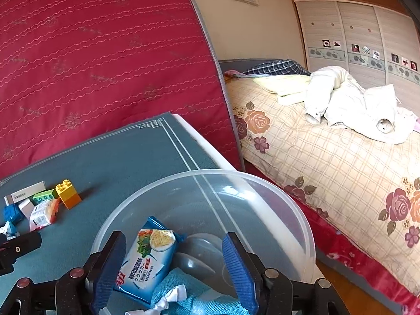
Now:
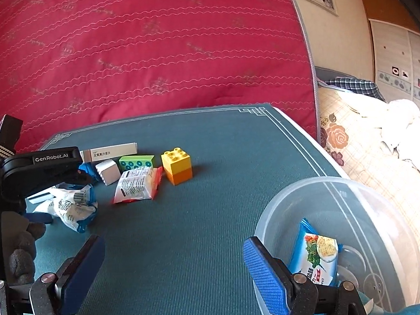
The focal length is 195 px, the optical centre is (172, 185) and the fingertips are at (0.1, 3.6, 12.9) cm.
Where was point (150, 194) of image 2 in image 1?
[49, 221]
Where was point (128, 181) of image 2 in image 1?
[35, 213]
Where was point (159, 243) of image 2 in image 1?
[46, 261]
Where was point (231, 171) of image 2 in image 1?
[112, 186]
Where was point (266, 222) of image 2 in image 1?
[105, 229]
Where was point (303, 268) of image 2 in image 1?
[131, 259]
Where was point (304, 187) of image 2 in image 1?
[159, 187]
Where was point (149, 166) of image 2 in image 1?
[50, 198]
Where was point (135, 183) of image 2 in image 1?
[39, 214]
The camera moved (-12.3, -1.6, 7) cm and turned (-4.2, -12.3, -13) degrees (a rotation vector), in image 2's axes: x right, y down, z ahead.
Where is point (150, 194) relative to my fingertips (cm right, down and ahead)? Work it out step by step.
Match in image 1: (49, 221)
Lens distortion: too large to triangulate
Depth by eye ~ 25.6 cm
Right of the camera = (x - centre x) * depth / focal length = (150 - 172) * 25.6 / 195 = -2.9 cm
Down from the camera = (y - centre y) * depth / focal length = (194 - 185) * 25.6 / 195 = 1.2 cm
From the fingertips = (right, down, depth) - fingertips = (-2.9, 1.2, 25.6) - (0.1, 3.6, 12.9) = (-3.0, -2.4, 12.7) cm
Would the fingertips close on that exact spot? no
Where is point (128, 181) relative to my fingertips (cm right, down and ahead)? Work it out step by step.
Match in image 1: (35, 213)
Lens distortion: too large to triangulate
Depth by eye ~ 26.7 cm
Right of the camera = (x - centre x) * depth / focal length = (128 - 172) * 26.7 / 195 = -6.0 cm
Down from the camera = (y - centre y) * depth / focal length = (181 - 185) * 26.7 / 195 = -0.5 cm
From the fingertips = (right, down, depth) - fingertips = (-6.0, -0.5, 26.7) - (0.1, 3.6, 12.9) = (-6.1, -4.1, 13.8) cm
Would the fingertips close on that exact spot? no
